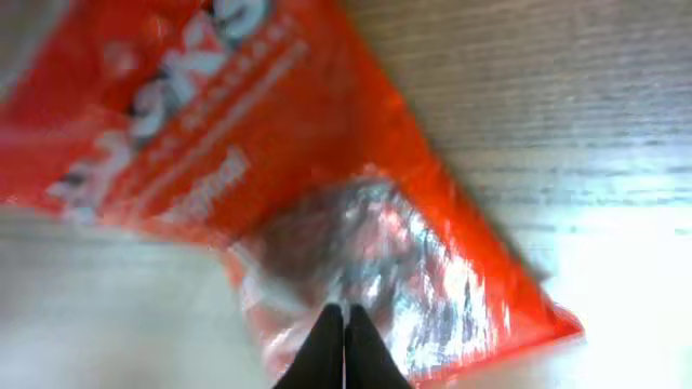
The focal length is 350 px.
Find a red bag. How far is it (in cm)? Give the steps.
Pixel: (208, 124)
Endpoints: (56, 31), (549, 341)
Apparent span = √((549 − 56)² + (341 − 31)²) = 582 px
True span ≈ 19.8 cm
Distance = focal length × true span ÷ apparent span = 350 × 19.8 ÷ 582 = 11.9 cm
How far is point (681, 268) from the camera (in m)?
0.104
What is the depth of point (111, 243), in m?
0.157
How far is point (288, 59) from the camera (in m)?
0.102
